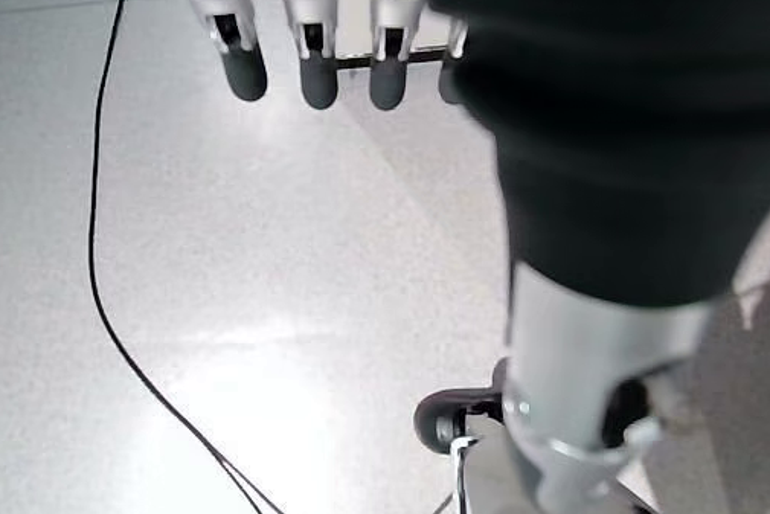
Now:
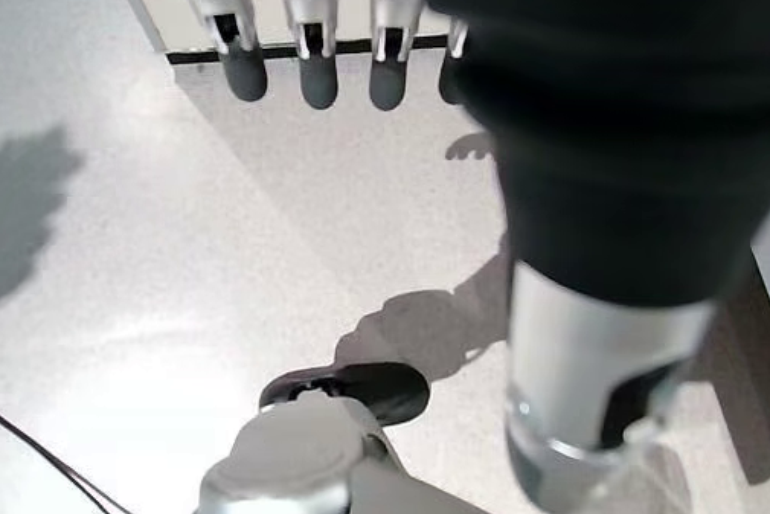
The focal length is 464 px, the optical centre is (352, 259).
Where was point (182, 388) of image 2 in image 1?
[336, 393]
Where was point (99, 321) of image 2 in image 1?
[259, 320]
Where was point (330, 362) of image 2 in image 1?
[487, 384]
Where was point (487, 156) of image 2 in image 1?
hidden
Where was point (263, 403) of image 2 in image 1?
[423, 419]
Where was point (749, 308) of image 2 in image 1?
out of view
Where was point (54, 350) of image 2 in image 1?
[218, 344]
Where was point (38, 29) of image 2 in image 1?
[206, 39]
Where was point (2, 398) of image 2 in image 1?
[173, 387]
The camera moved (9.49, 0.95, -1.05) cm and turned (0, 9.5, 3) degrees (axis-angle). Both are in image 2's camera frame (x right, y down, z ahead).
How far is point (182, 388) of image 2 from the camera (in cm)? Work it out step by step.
Same point in image 1: (336, 393)
Lens distortion: small
Without the rotation = (336, 393) rotated by (0, -9.5, -3) degrees = (265, 398)
Parallax in x = 265 − 182 = 83 px
Pixels from centre = 265 − 352 = -87 px
Depth = (focal length × move right − pixels from centre × move ahead) / parallax = (464 × 9.49 − (-87) × (-1.05)) / 83 = (4403.36 − 91.35) / 83 = 4312.01 / 83 = 52.0 cm
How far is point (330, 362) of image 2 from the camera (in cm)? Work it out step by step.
Same point in image 1: (487, 384)
Lens distortion: small
Without the rotation = (487, 384) rotated by (0, -9.5, -3) degrees = (413, 375)
Parallax in x = 413 − 330 = 83 px
Pixels from centre = 413 − 352 = 61 px
Depth = (focal length × move right − pixels from centre × move ahead) / parallax = (464 × 9.49 − 61 × (-1.05)) / 83 = (4403.36 − (-64.05)) / 83 = 4467.41 / 83 = 53.8 cm
